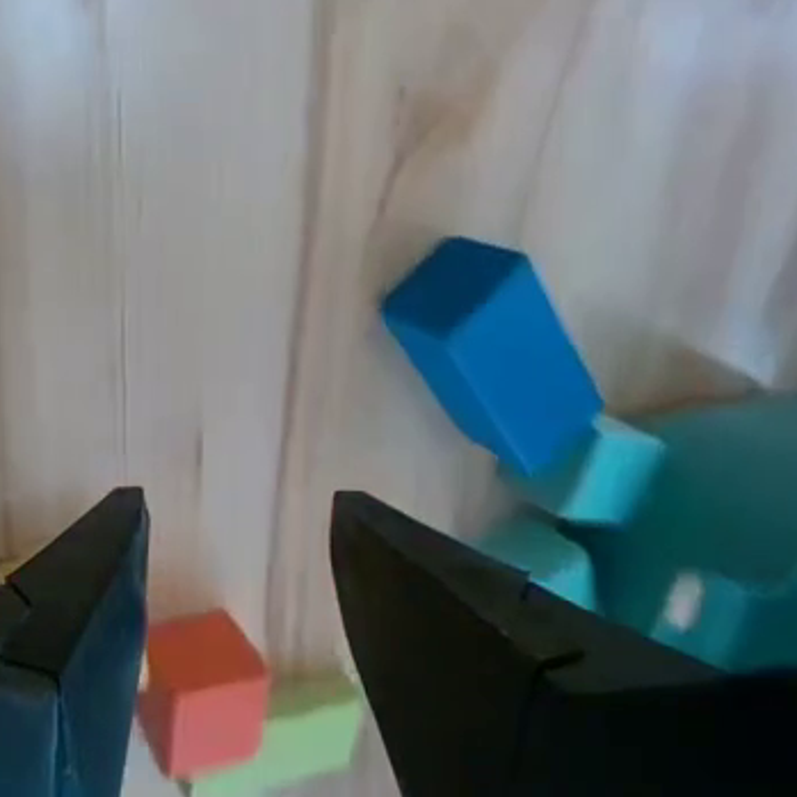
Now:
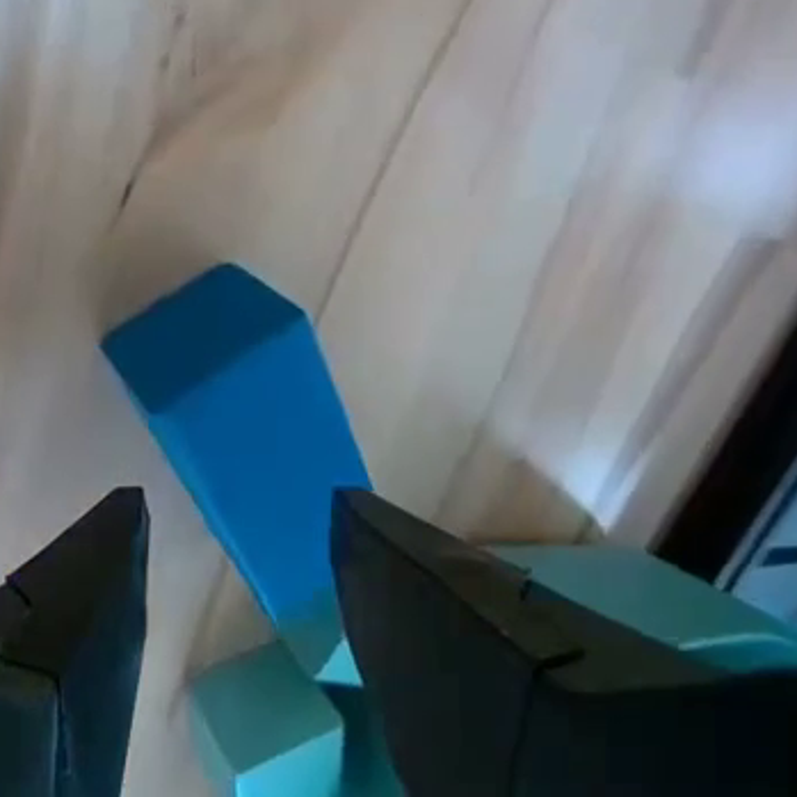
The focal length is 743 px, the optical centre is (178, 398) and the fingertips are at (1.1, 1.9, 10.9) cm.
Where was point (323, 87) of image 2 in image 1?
[495, 108]
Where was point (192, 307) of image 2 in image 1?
[441, 270]
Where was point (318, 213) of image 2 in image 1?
[503, 190]
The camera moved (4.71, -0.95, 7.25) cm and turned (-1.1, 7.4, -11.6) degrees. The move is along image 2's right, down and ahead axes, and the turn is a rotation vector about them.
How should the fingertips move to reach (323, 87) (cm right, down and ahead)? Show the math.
Same point in image 1: (495, 108)
Lens distortion: small
Corrected for the turn = (495, 108) rotated by (1.1, -7.4, 11.6) degrees = (439, 164)
Disparity in x = 439 - 323 = 116 px
Pixels from centre = 439 - 178 = 261 px
Depth = (focal length · move right - pixels from centre · move ahead) / disparity = (743 · 4.71 - 261 · 7.25) / 116 = (3499.53 - 1892.25) / 116 = 1607.28 / 116 = 13.9 cm
Right of the camera = (x - centre x) · depth / focal length = (323 - 178) · 13.9 / 743 = 2.7 cm
Down from the camera = (y - centre y) · depth / focal length = (87 - 398) · 13.9 / 743 = -5.8 cm
Offset = (right, down, depth) - fingertips = (2.7, -5.8, 13.9) - (1.1, 1.9, 10.9) = (1.6, -7.7, 3.0) cm
Would closing now pinch that exact spot? no
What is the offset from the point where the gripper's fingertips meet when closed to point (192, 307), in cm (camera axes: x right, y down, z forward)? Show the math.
Same point in image 1: (441, 270)
Lens distortion: small
Corrected for the turn = (441, 270) rotated by (1.1, -7.4, 11.6) degrees = (359, 305)
Disparity in x = 359 - 192 = 167 px
Pixels from centre = 359 - 178 = 181 px
Depth = (focal length · move right - pixels from centre · move ahead) / disparity = (743 · 4.71 - 181 · 7.25) / 167 = (3499.53 - 1312.25) / 167 = 2187.28 / 167 = 13.1 cm
Right of the camera = (x - centre x) · depth / focal length = (192 - 178) · 13.1 / 743 = 0.2 cm
Down from the camera = (y - centre y) · depth / focal length = (307 - 398) · 13.1 / 743 = -1.6 cm
Offset = (right, down, depth) - fingertips = (0.2, -1.6, 13.1) - (1.1, 1.9, 10.9) = (-0.9, -3.5, 2.2) cm
Would closing now pinch that exact spot? no
